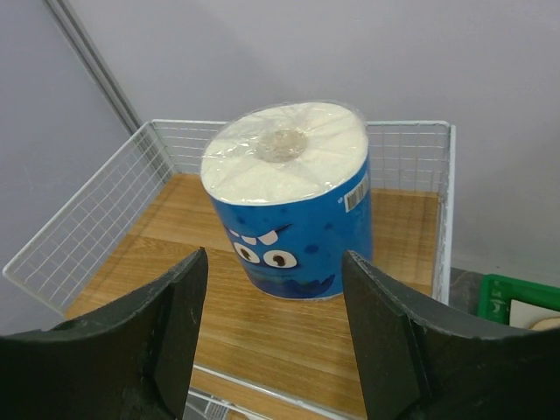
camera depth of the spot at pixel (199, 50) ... 58.8 cm
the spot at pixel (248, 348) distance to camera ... 23.7 cm
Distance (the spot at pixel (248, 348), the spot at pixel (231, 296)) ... 4.6 cm
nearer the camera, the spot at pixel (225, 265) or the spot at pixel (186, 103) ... the spot at pixel (225, 265)
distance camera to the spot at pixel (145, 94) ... 72.6 cm
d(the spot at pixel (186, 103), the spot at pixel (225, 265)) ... 50.5 cm
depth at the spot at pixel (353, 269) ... 12.7 cm
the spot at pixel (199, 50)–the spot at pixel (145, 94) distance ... 20.4 cm
